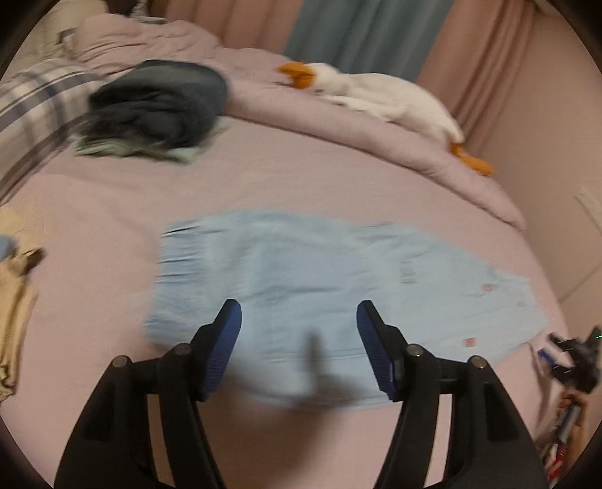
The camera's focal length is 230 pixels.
Q1. What's the depth of pixel x=386, y=427 in this frame?
a. 51.0 cm b. 27.3 cm c. 14.6 cm
A1. c

Q2. What's the camera depth reading for pixel x=244, y=136?
a. 79.7 cm b. 21.3 cm c. 41.2 cm
A2. c

Q3. What is the distance between the camera and pixel x=324, y=401?
a. 5.4 cm b. 9.1 cm c. 15.5 cm d. 26.2 cm
A3. c

Q4. Distance of pixel x=277, y=173 relative to pixel x=324, y=401?
a. 31.8 cm b. 64.8 cm
A4. a

Q5. Is pixel x=443, y=400 more distant from the camera than 40 cm?
a. No b. Yes
A5. a

